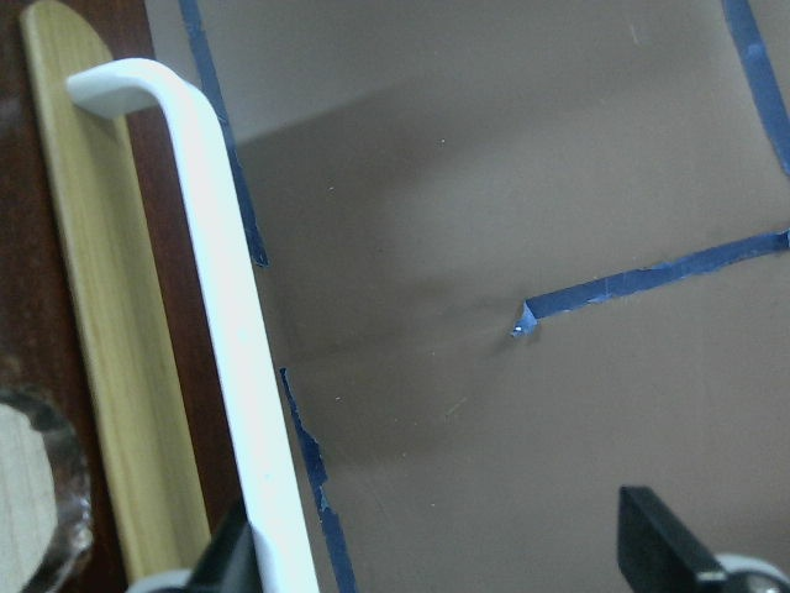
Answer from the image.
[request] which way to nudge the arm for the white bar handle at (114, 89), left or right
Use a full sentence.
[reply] To reach the white bar handle at (114, 89), the hand has to go left.
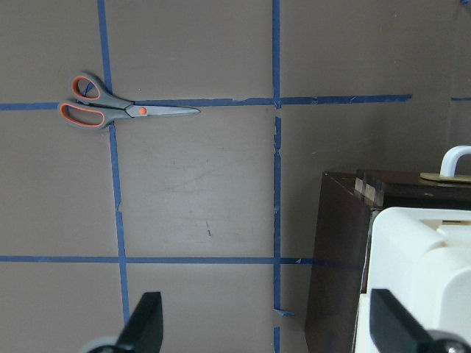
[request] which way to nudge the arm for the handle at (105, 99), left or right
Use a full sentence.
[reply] To reach the handle at (105, 99), the hand has to go left.
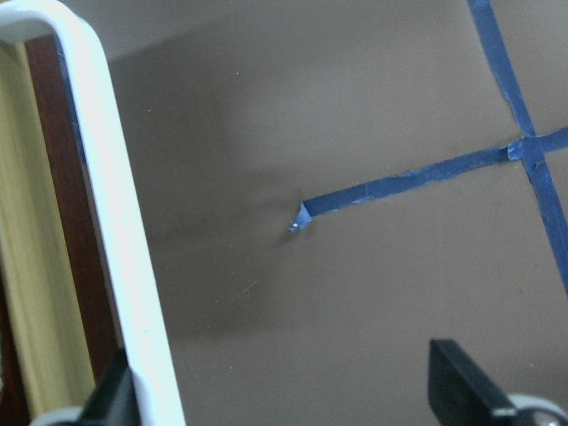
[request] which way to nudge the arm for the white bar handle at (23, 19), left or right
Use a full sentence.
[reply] To reach the white bar handle at (23, 19), the hand has to go left.
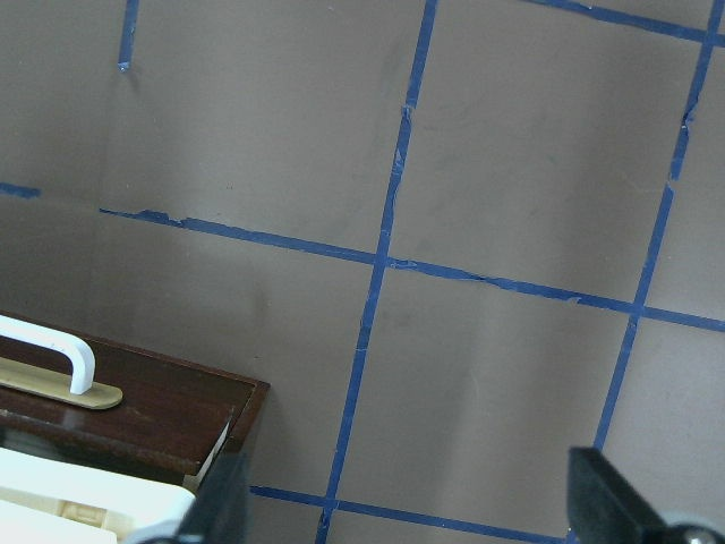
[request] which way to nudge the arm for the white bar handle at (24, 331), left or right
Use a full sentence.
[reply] To reach the white bar handle at (24, 331), the hand has to go left.
